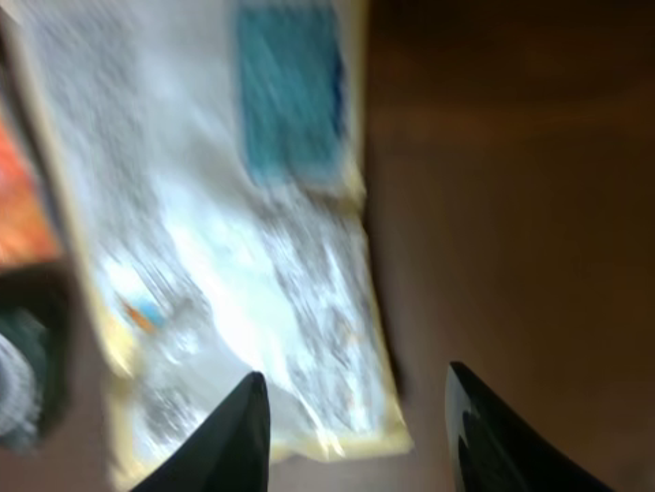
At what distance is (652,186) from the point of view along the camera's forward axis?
201 mm

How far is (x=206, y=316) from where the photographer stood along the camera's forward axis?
170mm

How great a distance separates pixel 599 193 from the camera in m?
0.202

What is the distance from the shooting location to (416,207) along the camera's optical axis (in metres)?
0.201

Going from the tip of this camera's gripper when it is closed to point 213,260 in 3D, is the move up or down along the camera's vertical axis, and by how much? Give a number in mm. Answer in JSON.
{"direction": "up", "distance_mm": 29}

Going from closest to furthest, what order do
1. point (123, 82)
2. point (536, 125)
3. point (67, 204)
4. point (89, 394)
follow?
1. point (123, 82)
2. point (67, 204)
3. point (536, 125)
4. point (89, 394)

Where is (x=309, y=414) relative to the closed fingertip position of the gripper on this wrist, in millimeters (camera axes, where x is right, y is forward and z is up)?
(-11, 75, -30)

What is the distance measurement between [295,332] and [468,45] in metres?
0.137

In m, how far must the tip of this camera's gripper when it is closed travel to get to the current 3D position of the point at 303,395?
0.077

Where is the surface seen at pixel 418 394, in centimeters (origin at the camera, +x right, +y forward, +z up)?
(4.7, 22.8, -7.7)

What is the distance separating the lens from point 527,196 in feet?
0.659

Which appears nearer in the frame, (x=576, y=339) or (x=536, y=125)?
(x=536, y=125)

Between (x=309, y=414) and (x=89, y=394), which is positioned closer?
(x=309, y=414)

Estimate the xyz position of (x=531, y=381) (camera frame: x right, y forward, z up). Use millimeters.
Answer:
(108, 229, -72)

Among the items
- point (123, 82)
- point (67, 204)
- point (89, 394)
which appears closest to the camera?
point (123, 82)

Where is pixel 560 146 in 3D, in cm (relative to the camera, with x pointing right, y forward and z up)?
(10.6, 19.5, 4.5)

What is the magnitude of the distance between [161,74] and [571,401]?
0.248m

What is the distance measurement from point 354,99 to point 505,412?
11.8 centimetres

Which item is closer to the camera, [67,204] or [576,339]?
[67,204]

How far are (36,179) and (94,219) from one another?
0.026 metres

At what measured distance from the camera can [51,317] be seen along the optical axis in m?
0.193

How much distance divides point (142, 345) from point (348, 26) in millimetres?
141

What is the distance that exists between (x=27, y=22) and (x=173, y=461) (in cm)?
14.4

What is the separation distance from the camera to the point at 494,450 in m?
0.062

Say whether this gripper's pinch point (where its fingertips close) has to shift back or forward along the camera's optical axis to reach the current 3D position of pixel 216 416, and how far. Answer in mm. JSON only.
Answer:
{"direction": "back", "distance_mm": 20}

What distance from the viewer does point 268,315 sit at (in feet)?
0.543

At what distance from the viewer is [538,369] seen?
0.227 meters
